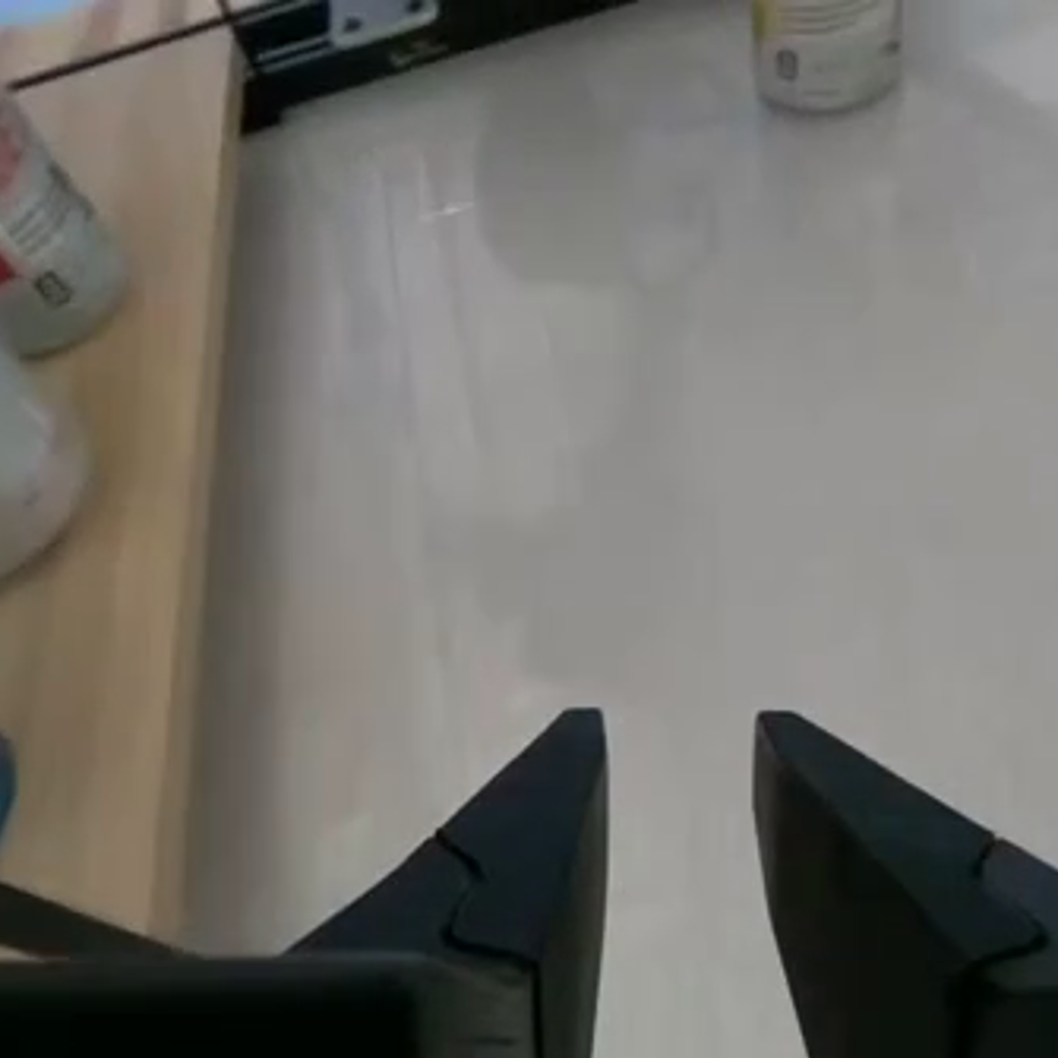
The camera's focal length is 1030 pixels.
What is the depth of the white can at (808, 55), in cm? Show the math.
Real span ≈ 5.3 cm
Edges: (756, 55), (898, 55)
Span in pixels = 898 - 756 = 142 px
Depth = focal length × real span / span in pixels = 1030 × 5.3 / 142 = 38.4 cm
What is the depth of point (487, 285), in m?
0.388
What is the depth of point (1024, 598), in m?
0.275
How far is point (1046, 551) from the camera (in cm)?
28.1
